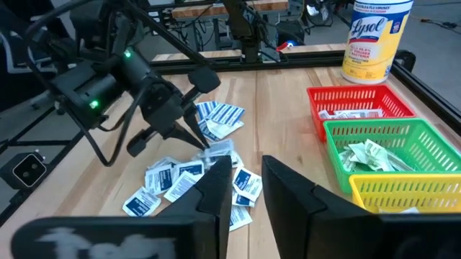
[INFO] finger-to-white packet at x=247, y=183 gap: 26 cm.
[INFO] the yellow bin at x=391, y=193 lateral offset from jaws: Right 19 cm.
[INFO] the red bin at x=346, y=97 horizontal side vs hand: Right.
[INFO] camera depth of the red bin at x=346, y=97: 47 cm.
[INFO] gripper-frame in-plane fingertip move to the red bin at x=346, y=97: Right 22 cm and down 5 cm.
